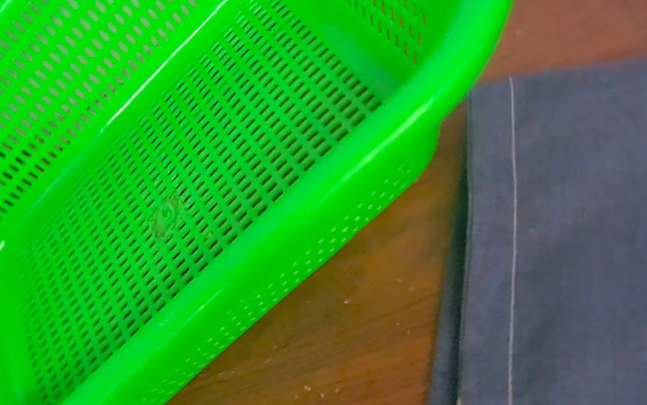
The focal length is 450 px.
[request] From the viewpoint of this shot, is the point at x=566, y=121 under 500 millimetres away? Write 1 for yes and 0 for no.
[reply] 1
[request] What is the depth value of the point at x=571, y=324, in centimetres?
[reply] 17.9 centimetres
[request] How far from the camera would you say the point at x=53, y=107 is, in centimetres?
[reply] 30.1 centimetres
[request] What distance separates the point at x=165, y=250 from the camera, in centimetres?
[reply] 26.9 centimetres
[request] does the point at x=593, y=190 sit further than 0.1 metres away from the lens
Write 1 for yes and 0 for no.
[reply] 1
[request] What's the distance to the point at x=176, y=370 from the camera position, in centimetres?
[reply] 18.9 centimetres
